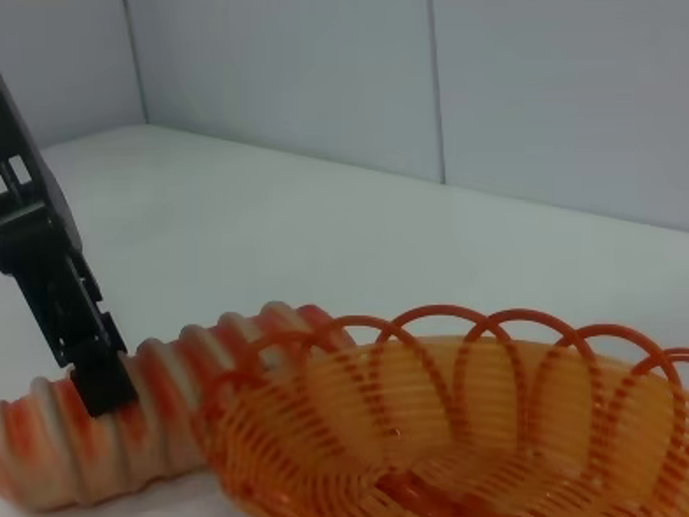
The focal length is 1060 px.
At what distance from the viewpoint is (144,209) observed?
2.446 ft

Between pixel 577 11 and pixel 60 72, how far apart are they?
1.843 feet

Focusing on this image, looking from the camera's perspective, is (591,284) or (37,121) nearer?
(591,284)

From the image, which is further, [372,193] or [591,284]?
[372,193]

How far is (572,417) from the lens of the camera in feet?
1.176

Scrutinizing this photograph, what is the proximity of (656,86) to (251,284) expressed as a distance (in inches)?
9.36

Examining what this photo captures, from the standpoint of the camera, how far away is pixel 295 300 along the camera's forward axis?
1.813 feet

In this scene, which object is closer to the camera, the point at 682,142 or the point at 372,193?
the point at 682,142

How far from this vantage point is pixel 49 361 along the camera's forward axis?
51.6 centimetres

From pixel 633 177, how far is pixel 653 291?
100 millimetres

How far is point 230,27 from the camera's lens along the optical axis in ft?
2.820

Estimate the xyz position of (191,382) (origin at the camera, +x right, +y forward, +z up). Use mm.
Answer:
(-57, 394, -47)

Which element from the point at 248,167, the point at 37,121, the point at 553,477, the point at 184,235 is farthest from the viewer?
the point at 37,121

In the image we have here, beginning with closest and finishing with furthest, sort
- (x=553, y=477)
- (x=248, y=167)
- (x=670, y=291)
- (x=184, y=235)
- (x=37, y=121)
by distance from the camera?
1. (x=553, y=477)
2. (x=670, y=291)
3. (x=184, y=235)
4. (x=248, y=167)
5. (x=37, y=121)

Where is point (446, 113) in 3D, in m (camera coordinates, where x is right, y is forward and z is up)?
(0.066, 0.689, 0.094)

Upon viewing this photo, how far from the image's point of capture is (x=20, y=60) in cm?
95.8

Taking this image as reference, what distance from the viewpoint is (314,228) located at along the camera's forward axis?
66.2 cm

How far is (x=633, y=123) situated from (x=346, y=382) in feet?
0.881

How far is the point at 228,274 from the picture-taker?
602mm

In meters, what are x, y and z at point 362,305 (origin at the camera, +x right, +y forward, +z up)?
(0.009, 0.537, -0.024)

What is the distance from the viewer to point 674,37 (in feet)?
1.776

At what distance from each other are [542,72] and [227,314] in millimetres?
274

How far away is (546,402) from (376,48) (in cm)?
41.1
